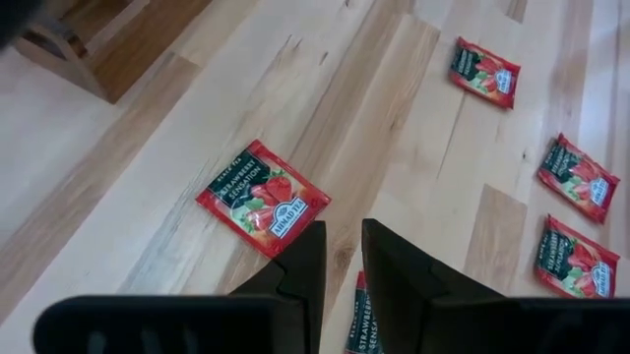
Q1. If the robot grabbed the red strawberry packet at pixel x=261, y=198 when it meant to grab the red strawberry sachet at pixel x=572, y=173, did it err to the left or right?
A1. left

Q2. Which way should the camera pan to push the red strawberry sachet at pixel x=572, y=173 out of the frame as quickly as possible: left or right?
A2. left

